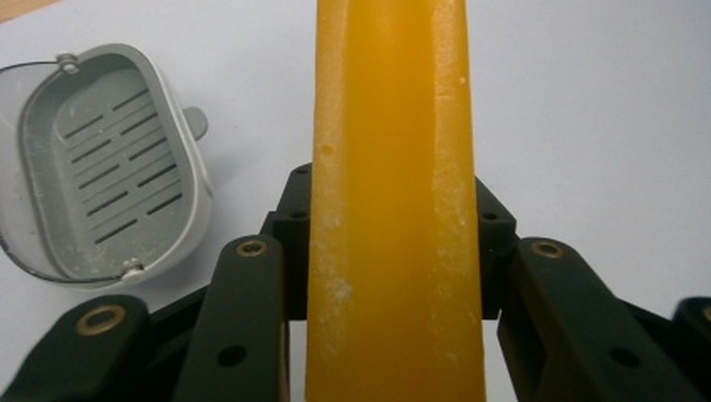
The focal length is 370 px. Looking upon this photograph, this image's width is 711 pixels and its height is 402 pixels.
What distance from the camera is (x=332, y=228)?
73 mm

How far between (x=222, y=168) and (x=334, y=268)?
179 mm

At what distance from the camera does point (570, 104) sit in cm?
26.7

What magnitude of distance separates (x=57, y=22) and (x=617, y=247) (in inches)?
16.06

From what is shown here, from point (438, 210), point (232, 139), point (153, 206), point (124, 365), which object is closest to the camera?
point (124, 365)

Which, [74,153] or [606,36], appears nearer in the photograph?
[74,153]

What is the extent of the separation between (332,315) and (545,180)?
22.4 cm

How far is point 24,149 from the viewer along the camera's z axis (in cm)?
18.6

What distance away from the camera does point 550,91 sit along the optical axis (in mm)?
269

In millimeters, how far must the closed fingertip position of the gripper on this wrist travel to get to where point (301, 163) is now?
134

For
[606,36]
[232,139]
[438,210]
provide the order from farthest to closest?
1. [606,36]
2. [232,139]
3. [438,210]

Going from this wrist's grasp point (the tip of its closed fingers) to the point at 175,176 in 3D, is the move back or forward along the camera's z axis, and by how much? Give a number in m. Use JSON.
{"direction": "forward", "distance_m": 0.074}

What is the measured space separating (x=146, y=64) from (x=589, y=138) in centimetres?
28.7

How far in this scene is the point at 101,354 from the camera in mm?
52

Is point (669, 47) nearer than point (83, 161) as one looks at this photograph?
No

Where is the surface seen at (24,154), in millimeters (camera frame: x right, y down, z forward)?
(-170, -24, 185)

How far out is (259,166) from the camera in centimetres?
23.1

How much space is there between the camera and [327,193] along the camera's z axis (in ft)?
0.246

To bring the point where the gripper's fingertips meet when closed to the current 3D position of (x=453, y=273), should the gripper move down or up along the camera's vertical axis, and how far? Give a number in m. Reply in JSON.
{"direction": "down", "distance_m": 0.019}

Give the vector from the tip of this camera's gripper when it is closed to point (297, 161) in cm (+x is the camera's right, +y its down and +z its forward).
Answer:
(-4.2, -2.1, 12.7)

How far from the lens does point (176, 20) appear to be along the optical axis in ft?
0.853

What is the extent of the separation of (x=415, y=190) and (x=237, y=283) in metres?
0.038

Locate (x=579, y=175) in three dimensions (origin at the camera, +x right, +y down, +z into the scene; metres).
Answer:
(0.154, -0.018, 0.250)

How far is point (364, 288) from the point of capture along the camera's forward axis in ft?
0.232

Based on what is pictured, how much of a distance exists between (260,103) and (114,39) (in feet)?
0.370

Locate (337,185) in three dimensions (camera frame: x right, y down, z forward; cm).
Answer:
(-0.4, -0.3, 7.5)

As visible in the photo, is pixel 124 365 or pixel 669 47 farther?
pixel 669 47
